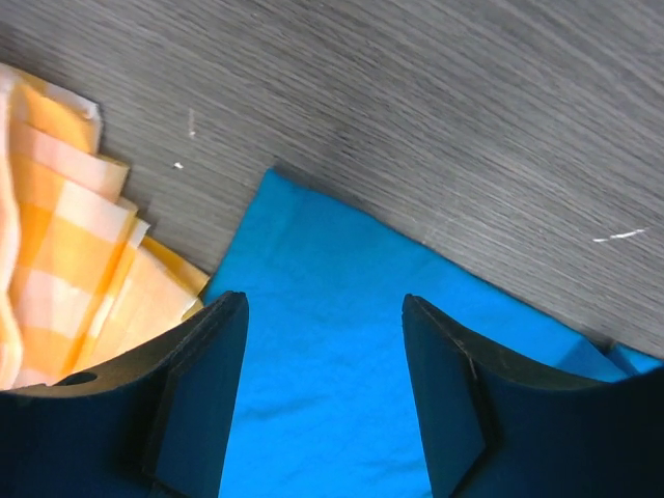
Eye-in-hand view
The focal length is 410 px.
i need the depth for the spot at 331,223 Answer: About 17.2 centimeters
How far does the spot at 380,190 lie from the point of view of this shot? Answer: About 16.7 centimeters
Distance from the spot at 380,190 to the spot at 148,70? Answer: About 9.7 centimeters
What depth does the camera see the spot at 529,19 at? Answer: About 14.0 centimeters
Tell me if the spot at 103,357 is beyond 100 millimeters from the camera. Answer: Yes
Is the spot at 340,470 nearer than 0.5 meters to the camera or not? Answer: Yes
